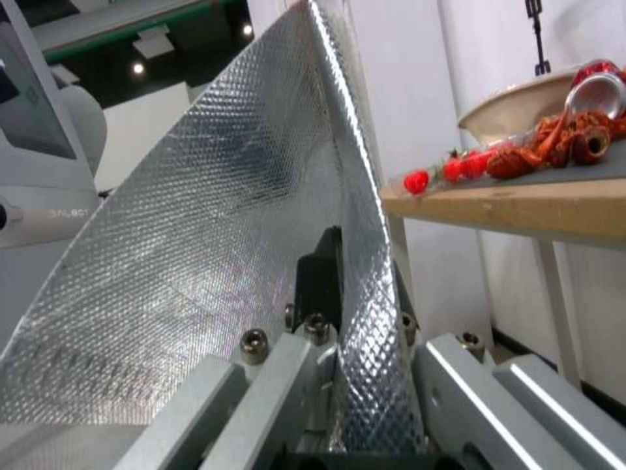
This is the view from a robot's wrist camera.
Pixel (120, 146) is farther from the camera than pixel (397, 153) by 168 cm.
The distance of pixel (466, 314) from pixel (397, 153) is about 66 cm.
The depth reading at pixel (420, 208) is 51 cm.
